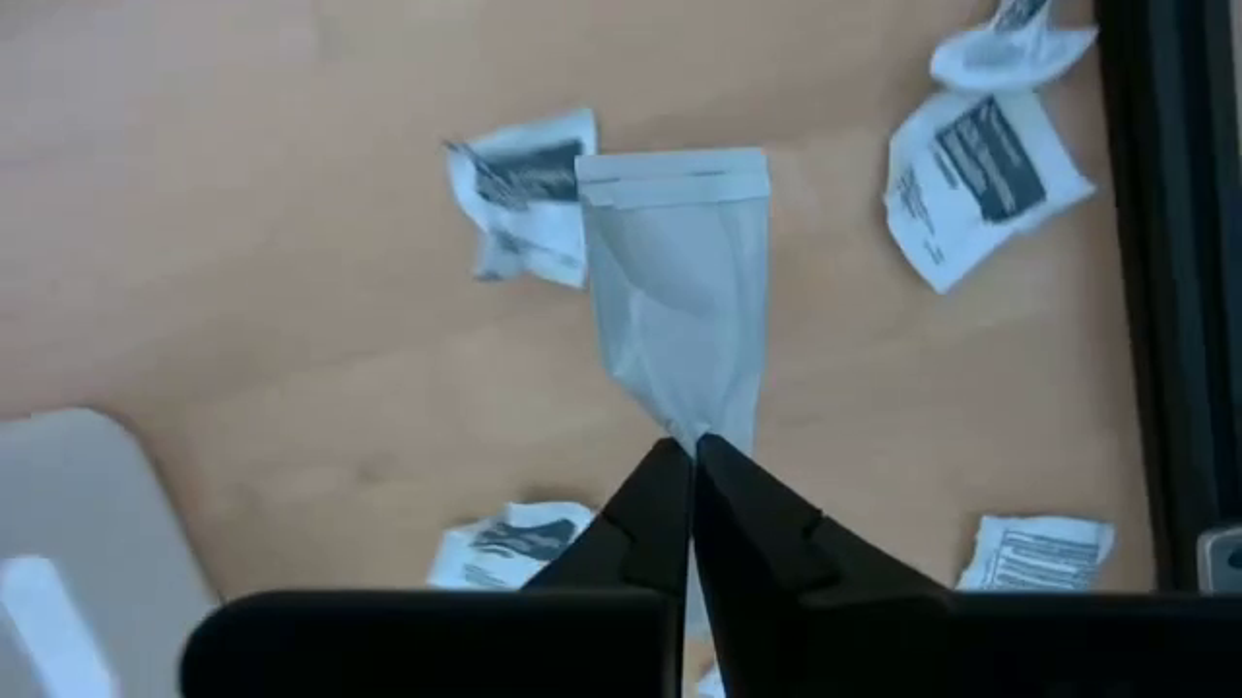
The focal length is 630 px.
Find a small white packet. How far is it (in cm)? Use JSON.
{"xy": [1041, 553], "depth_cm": 22.5}
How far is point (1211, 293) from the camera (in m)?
0.19
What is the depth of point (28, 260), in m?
0.22
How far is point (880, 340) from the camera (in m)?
0.21
